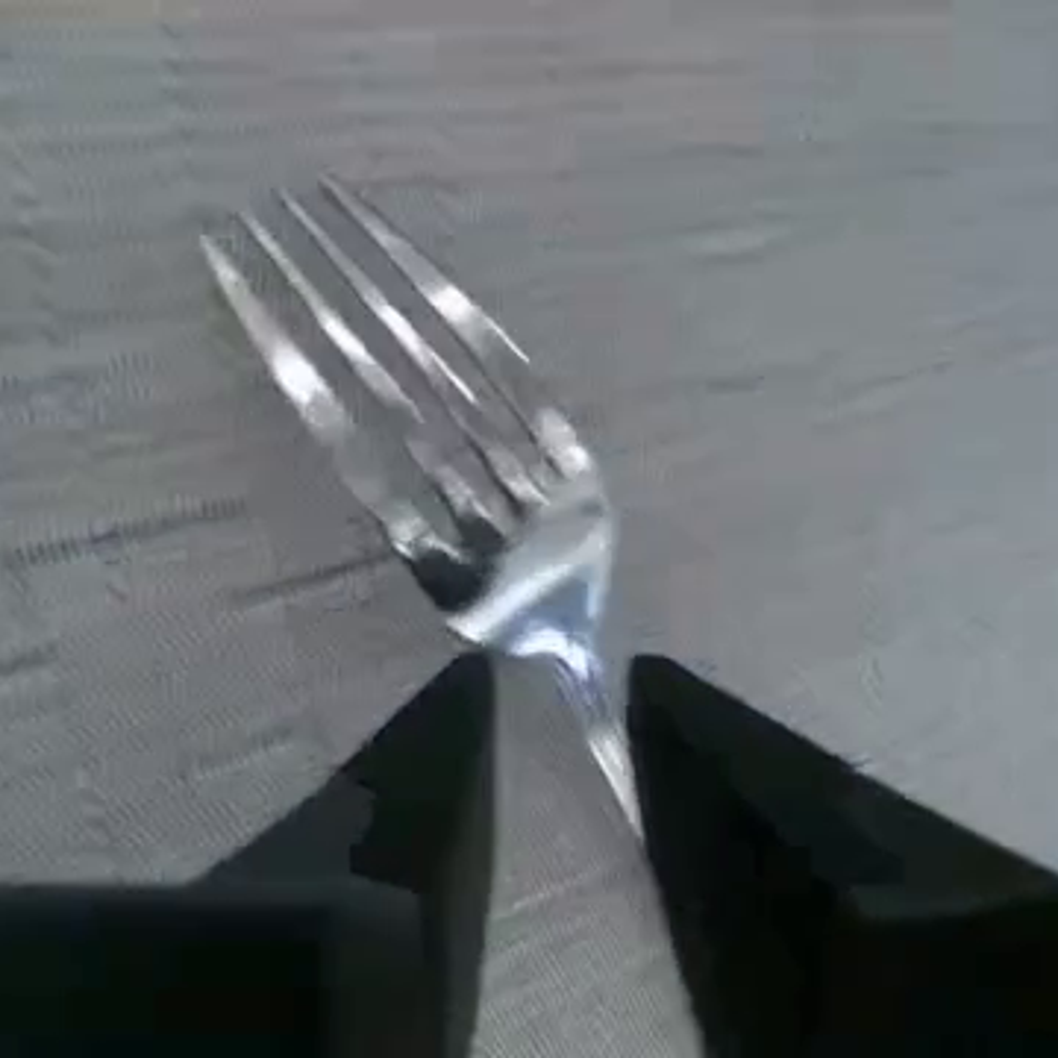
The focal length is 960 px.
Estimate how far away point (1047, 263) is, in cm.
20.1
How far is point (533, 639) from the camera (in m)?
0.154
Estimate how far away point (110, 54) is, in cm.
11.6
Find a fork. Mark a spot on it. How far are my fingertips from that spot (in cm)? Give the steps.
Where the fingertips would meet: pixel (578, 704), depth ≈ 11.0 cm
Fork: pixel (504, 530), depth ≈ 14.8 cm
Ahead = object depth − fingertip depth = 14.8 − 11.0 = 3.8 cm
Right of the fingertips ≈ -0.8 cm
Down from the fingertips ≈ -2.0 cm
Total distance = √(ahead² + right² + down²) = √(3.8² + (-0.8)² + (-2.0)²) = 4.4 cm
